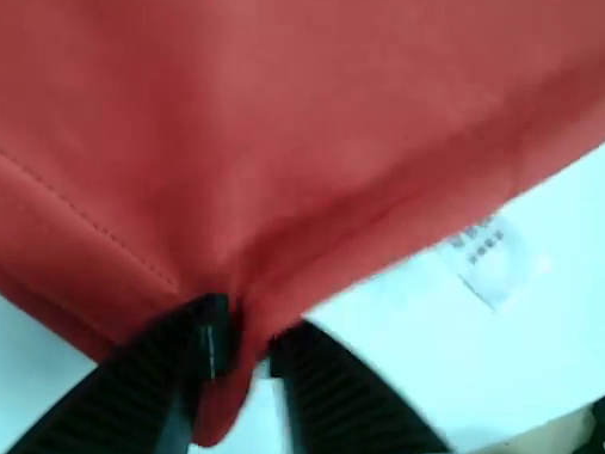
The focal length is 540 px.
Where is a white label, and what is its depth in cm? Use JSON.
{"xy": [488, 253], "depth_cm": 13.6}
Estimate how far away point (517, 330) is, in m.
0.15
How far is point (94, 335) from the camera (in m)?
0.13
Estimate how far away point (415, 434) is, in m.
0.09
